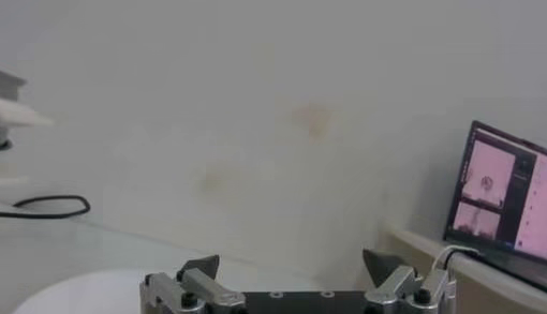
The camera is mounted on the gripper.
Q: The laptop at pixel (516, 196) — depth? (in m)
A: 0.735
Q: Along the viewing direction, how far away is the spot at (6, 181)? (in m)
A: 0.326
Q: I want to know how far the spot at (172, 189) is from the camera. (in m)
A: 0.677
Q: What depth does the camera see the spot at (502, 123) at? (in m)
A: 0.814
Q: Give me the depth of the spot at (12, 280). (in m)
A: 0.397
Q: For this image, determine the depth of the spot at (55, 281). (in m)
A: 0.421
